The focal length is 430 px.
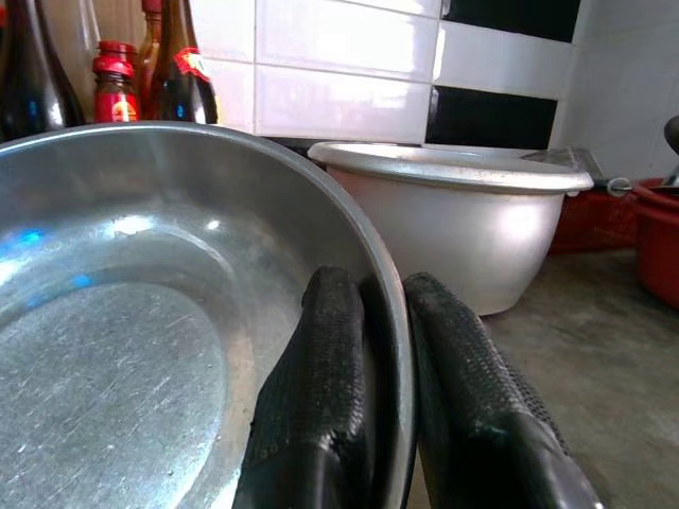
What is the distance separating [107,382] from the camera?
120mm

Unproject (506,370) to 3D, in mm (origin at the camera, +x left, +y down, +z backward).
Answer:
(-25, 18, -64)

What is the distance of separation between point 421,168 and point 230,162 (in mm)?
179

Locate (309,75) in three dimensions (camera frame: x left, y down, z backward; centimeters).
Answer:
(4.7, -25.9, -64.5)

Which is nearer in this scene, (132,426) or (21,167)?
(132,426)

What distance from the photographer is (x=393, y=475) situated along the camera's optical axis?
0.067m

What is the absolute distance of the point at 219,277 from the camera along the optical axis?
0.148m

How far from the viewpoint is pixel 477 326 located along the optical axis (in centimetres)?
7.3

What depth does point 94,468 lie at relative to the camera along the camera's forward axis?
0.104 m

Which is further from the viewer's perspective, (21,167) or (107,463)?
(21,167)

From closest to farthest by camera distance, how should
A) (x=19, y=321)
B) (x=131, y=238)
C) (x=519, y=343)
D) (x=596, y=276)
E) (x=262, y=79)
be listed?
(x=19, y=321) → (x=131, y=238) → (x=519, y=343) → (x=596, y=276) → (x=262, y=79)

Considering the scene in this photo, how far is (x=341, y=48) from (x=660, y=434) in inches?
23.74

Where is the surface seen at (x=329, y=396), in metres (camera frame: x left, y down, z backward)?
(0.002, 0.020, -0.059)

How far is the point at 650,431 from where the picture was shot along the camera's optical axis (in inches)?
9.36

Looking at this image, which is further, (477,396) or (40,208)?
(40,208)

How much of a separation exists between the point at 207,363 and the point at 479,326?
0.083m

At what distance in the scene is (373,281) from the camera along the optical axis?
0.294 feet

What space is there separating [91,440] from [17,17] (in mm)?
415

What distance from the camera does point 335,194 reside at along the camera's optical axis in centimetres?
10.9

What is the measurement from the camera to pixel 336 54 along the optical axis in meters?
0.649

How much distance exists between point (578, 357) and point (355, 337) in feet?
0.993

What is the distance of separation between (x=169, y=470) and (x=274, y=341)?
41mm

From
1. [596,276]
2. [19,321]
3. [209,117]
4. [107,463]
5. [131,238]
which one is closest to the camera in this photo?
[107,463]
